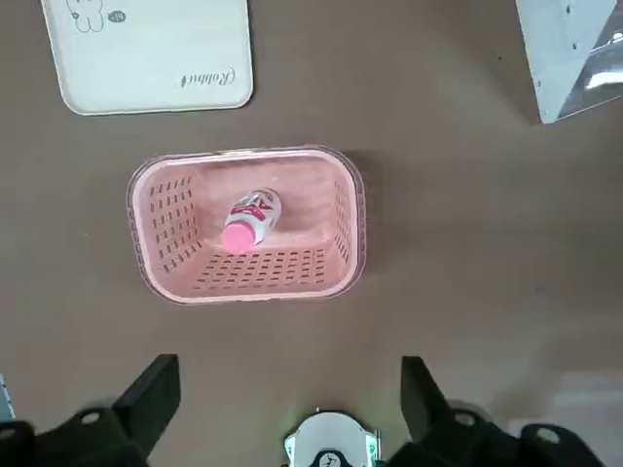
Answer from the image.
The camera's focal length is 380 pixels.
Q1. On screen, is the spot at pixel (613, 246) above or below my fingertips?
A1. above

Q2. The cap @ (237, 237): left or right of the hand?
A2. left

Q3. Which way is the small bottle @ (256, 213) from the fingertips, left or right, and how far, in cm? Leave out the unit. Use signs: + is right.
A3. -7.1

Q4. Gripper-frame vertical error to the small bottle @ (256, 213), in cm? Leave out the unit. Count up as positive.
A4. 4.1

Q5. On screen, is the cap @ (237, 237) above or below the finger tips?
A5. above

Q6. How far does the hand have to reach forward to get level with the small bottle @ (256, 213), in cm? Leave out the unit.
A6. 34.1

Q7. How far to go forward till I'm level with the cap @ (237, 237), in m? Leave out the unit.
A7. 0.295

